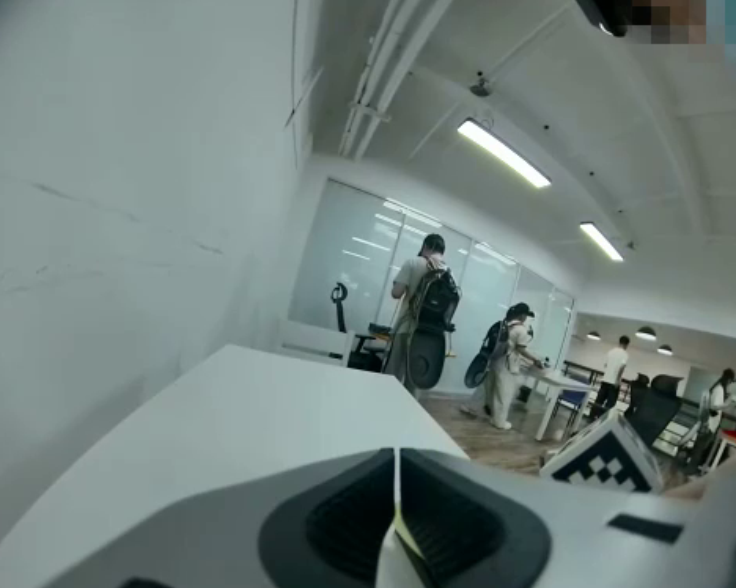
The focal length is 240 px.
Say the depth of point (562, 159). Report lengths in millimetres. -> ~2229 mm
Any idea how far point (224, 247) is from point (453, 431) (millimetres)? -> ~2297 mm
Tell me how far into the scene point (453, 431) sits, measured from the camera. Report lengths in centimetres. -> ~190.9 cm
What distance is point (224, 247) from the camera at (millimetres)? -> ~1098 mm
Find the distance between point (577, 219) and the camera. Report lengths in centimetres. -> ~297.9 cm
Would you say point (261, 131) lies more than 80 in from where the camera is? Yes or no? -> no
